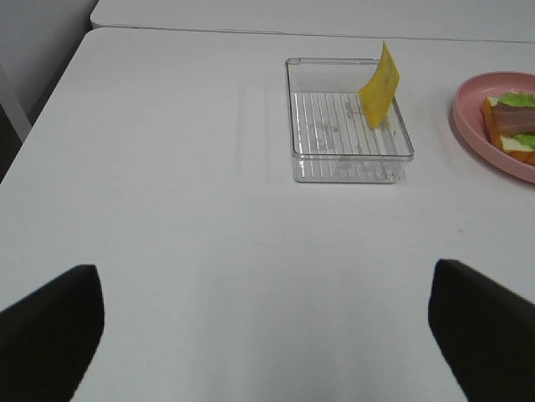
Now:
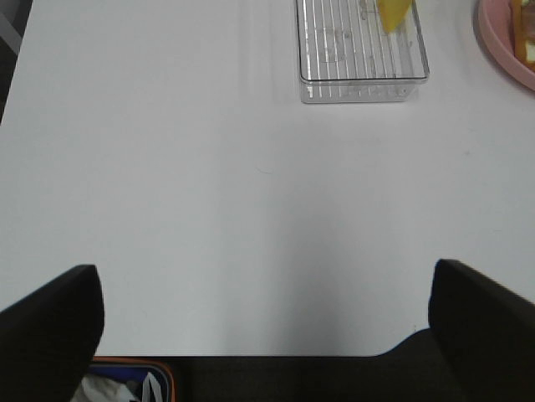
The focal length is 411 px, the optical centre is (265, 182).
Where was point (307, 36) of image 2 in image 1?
[299, 128]
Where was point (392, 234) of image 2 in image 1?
[392, 307]
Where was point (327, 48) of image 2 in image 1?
[318, 139]
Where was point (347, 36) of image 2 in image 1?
[335, 130]
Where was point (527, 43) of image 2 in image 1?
[502, 136]
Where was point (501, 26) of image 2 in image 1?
[476, 125]
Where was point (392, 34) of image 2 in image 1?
[376, 130]
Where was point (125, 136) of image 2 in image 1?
[118, 205]
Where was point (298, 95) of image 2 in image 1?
[291, 174]
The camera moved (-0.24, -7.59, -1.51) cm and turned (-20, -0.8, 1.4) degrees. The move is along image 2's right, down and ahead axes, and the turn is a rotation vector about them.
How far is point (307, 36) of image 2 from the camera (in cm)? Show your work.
Same point in image 1: (299, 128)
Lens distortion: small
Without the rotation = (299, 128) rotated by (20, 0.8, -1.4) degrees = (306, -33)
Shift in y = -33 - 36 = -69 px
Pixels from centre = -33 - 182 = -215 px
Depth = (focal length × move down - pixels from centre × move ahead) / shift = (411 × (-7.59) - (-215) × (-1.51)) / (-69) = (-3119.49 - 324.65) / (-69) = -3444.14 / (-69) = 49.9 cm
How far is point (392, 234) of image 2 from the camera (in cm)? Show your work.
Same point in image 1: (392, 307)
Lens distortion: small
Without the rotation = (392, 307) rotated by (20, 0.8, -1.4) degrees = (394, 157)
Shift in y = 157 - 234 = -77 px
Pixels from centre = 157 - 182 = -25 px
Depth = (focal length × move down - pixels from centre × move ahead) / shift = (411 × (-7.59) - (-25) × (-1.51)) / (-77) = (-3119.49 - 37.75) / (-77) = -3157.24 / (-77) = 41.0 cm
